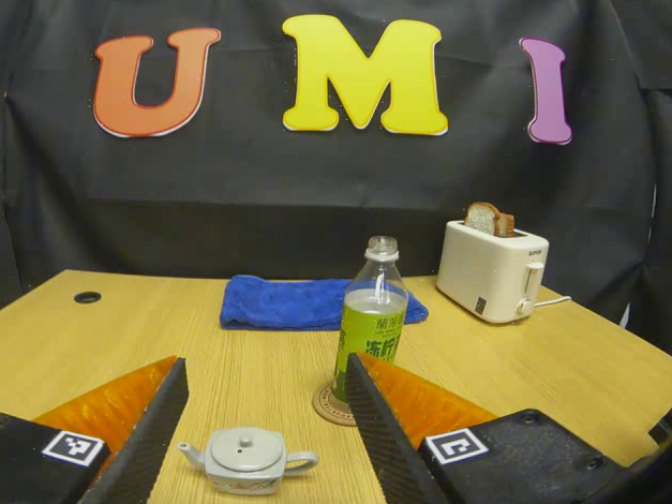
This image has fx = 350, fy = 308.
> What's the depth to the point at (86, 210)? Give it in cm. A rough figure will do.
approx. 61 cm
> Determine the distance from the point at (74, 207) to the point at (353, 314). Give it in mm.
approx. 695 mm
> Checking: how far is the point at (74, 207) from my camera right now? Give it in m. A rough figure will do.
approx. 0.60 m
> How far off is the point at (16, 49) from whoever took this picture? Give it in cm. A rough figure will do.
approx. 43 cm
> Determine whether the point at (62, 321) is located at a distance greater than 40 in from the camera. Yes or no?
no
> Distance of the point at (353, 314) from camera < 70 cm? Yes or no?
yes
